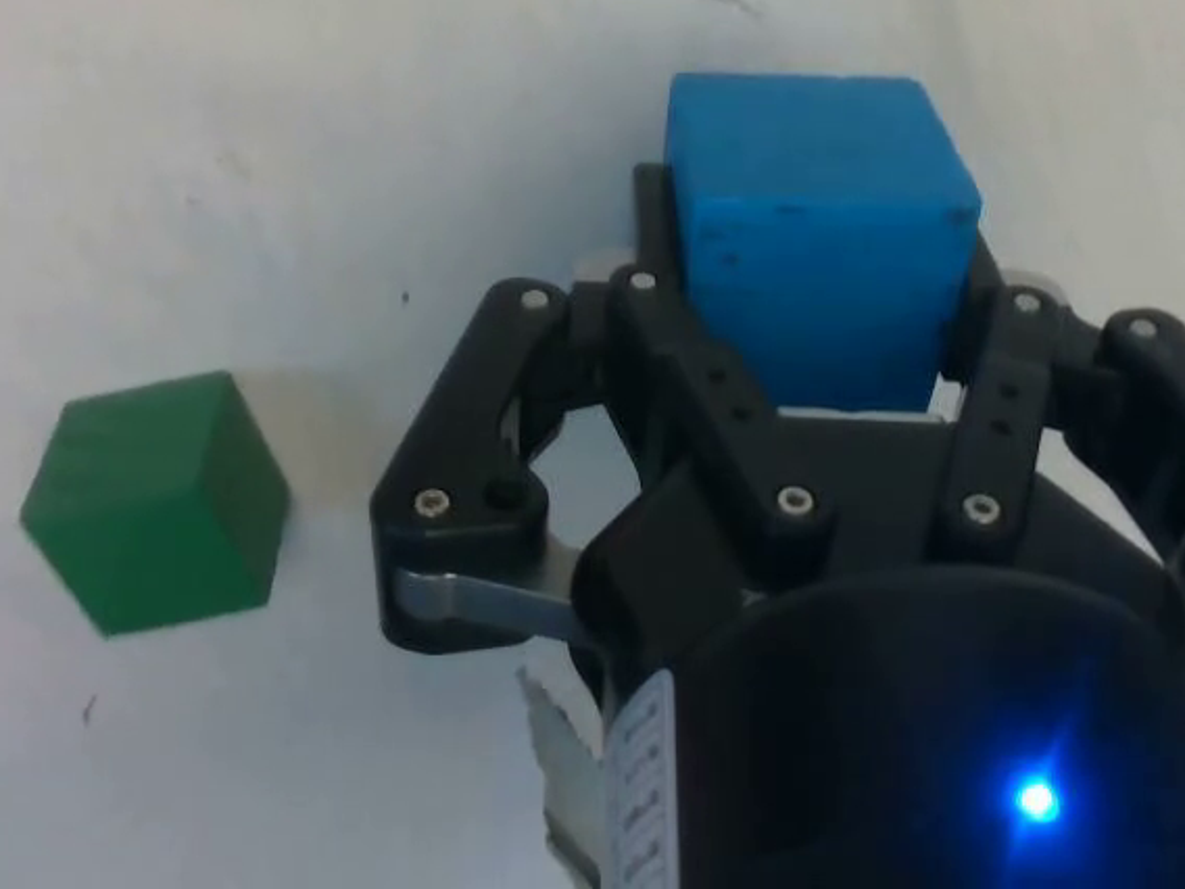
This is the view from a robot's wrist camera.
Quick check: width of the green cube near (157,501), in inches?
2.9 inches

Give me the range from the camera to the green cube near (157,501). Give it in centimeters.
33.1 centimeters

